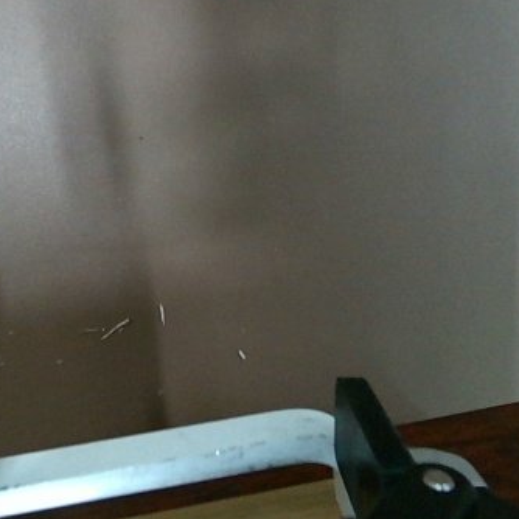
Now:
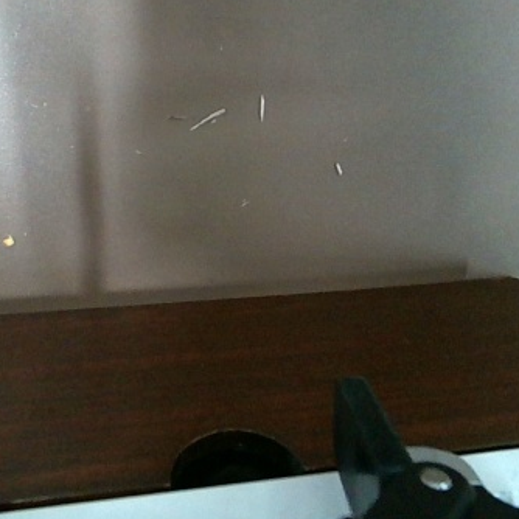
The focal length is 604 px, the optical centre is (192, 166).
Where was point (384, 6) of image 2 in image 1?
[261, 220]
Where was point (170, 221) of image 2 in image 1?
[97, 416]
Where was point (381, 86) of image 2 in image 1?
[270, 284]
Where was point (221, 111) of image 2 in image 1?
[128, 322]
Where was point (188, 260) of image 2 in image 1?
hidden
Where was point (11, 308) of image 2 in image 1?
out of view
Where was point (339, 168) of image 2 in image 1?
[244, 356]
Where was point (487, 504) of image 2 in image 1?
on the gripper
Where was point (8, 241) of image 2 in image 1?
out of view
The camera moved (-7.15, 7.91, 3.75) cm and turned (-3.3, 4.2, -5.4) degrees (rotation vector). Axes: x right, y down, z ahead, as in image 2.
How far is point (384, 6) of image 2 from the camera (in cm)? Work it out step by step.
Match in image 1: (261, 220)
Lens distortion: small
Corrected for the turn = (261, 220) rotated by (3.3, -4.2, 5.4) degrees = (213, 189)
Shift in y = 189 - 6 = 183 px
Pixels from centre = 189 - 166 = 23 px
Depth = (focal length * move down - pixels from centre * move ahead) / shift = (604 * 7.91 - 23 * 3.75) / 183 = (4777.64 - 86.25) / 183 = 4691.39 / 183 = 25.6 cm
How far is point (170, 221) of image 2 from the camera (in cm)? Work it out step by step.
Match in image 1: (97, 416)
Lens distortion: small
Corrected for the turn = (97, 416) rotated by (3.3, -4.2, 5.4) degrees = (32, 368)
Shift in y = 368 - 221 = 147 px
Pixels from centre = 368 - 166 = 202 px
Depth = (focal length * move down - pixels from centre * move ahead) / shift = (604 * 7.91 - 202 * 3.75) / 147 = (4777.64 - 757.5) / 147 = 4020.14 / 147 = 27.3 cm
